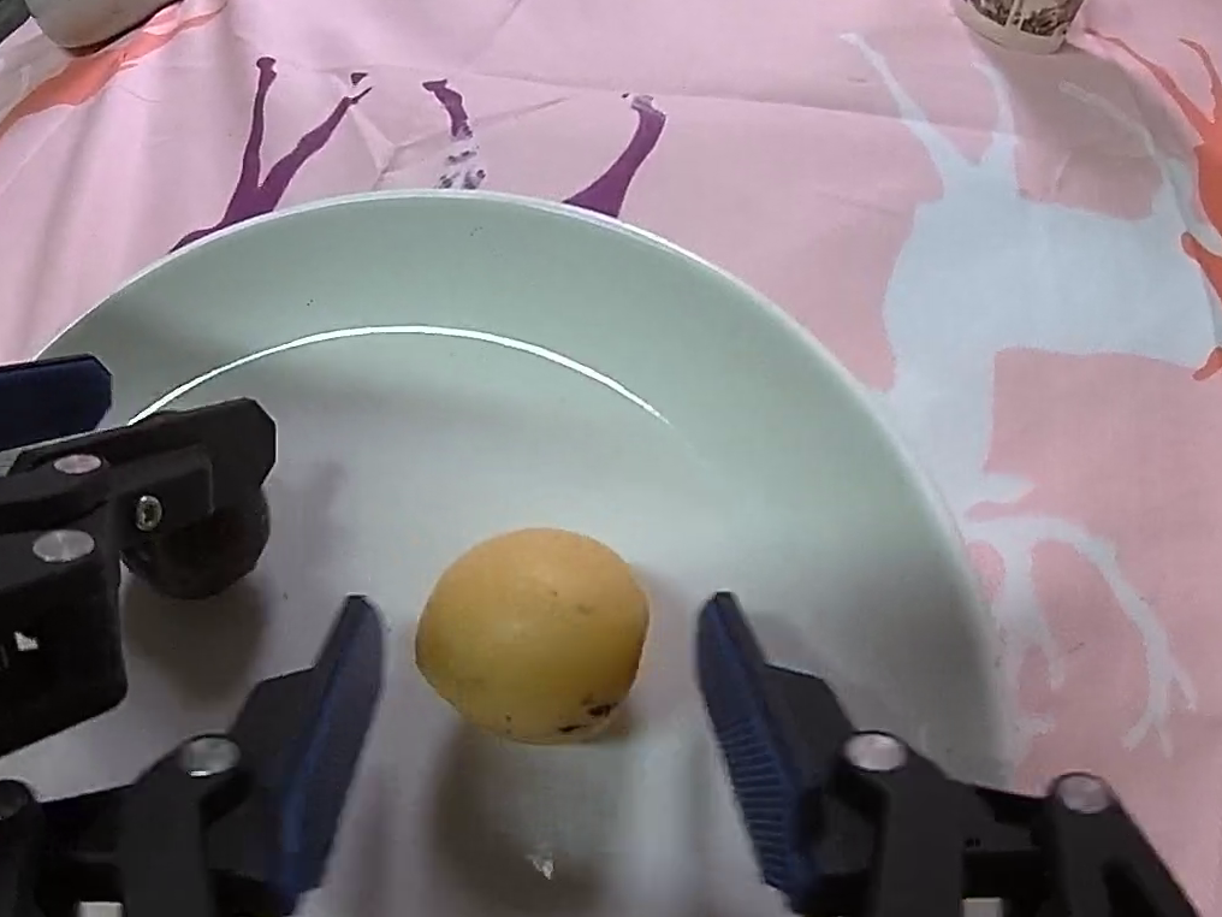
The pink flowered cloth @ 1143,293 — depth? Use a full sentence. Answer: The estimated depth of the pink flowered cloth @ 1143,293 from the camera is 15.1 centimetres.
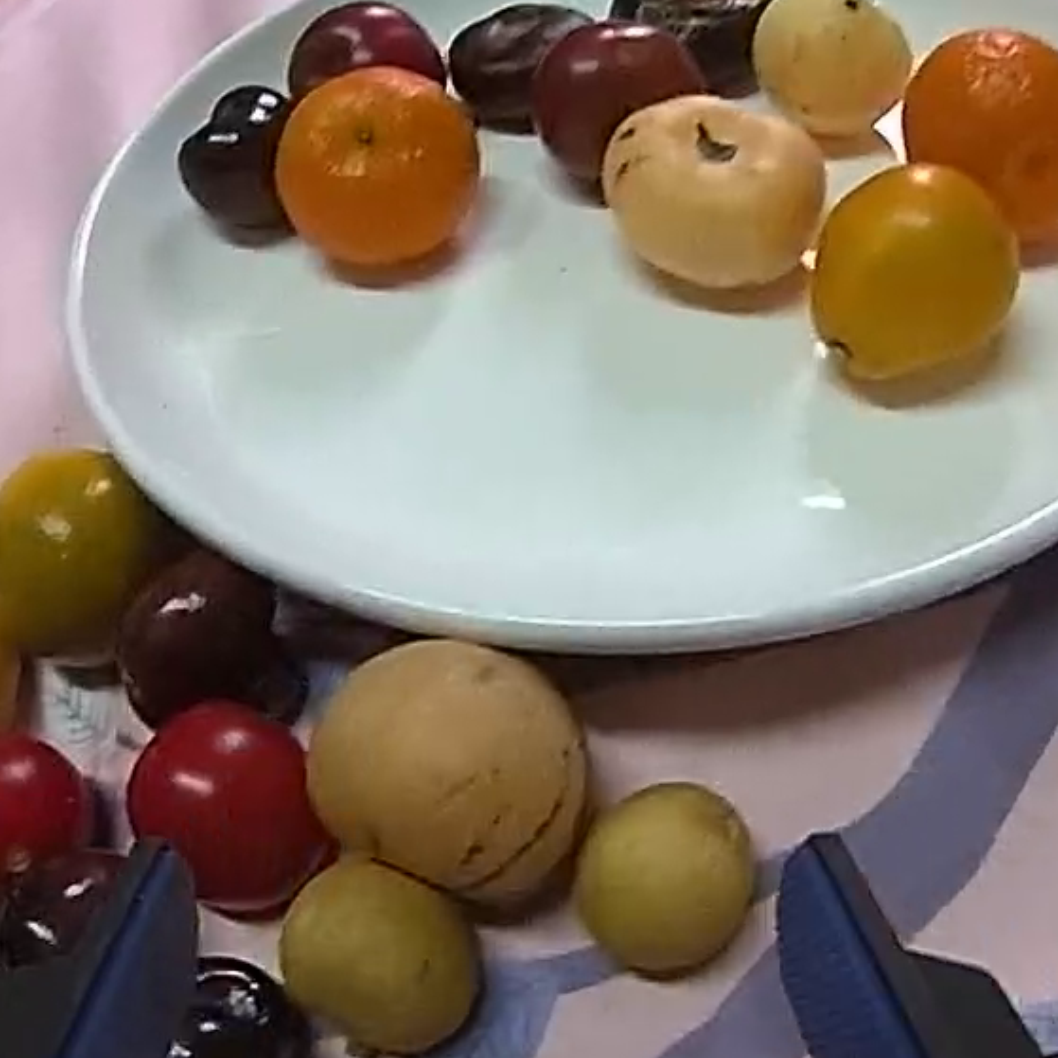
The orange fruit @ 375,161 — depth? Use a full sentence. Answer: The estimated depth of the orange fruit @ 375,161 from the camera is 23.6 centimetres.
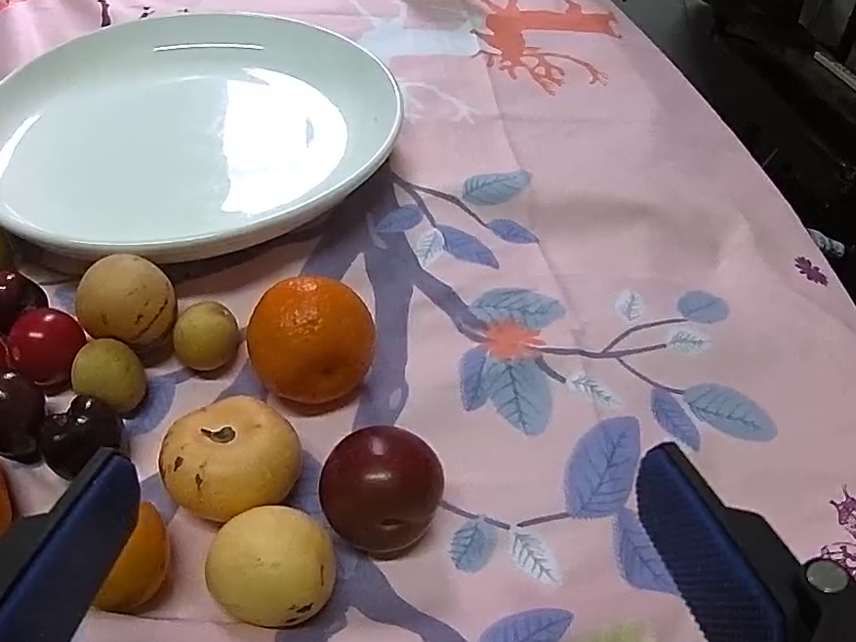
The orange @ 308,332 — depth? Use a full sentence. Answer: The estimated depth of the orange @ 308,332 from the camera is 20.1 centimetres.
